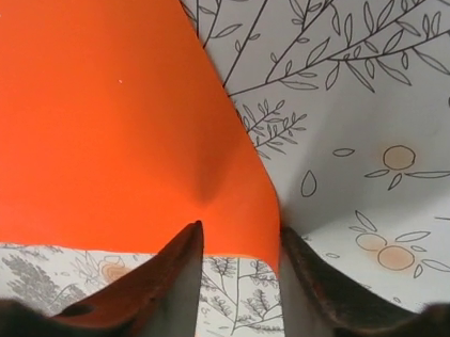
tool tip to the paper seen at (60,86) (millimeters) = 79
